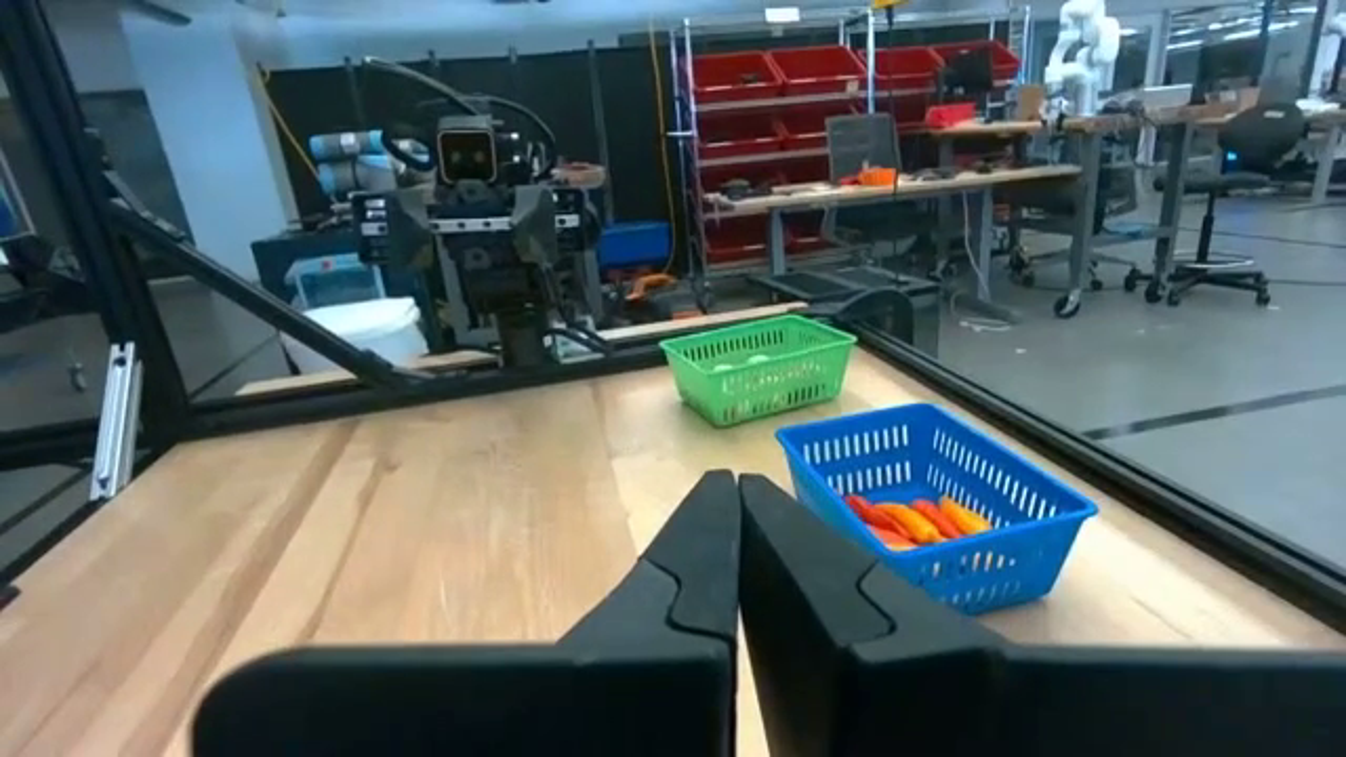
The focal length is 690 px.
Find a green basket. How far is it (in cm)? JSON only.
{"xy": [760, 369], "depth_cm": 57.5}
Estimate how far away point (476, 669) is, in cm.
3.5
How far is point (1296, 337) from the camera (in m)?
2.79
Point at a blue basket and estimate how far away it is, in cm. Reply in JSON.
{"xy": [899, 453], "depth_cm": 45.7}
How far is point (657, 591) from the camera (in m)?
0.07
